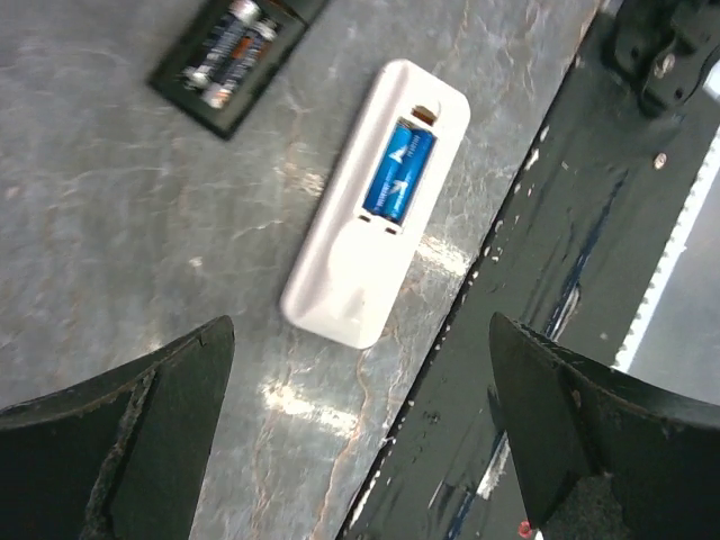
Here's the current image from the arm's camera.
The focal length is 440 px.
Input: What's the left-right separation from the fingertips to the blue battery seen at [398, 145] in millimetres? No need to be exact.
Output: 17 millimeters to the right.
Input: How far does the TCP still need to travel forward to reach the level of the blue battery seen at [398, 145]?
A. 91 millimeters B. 46 millimeters C. 179 millimeters D. 356 millimeters
Output: A
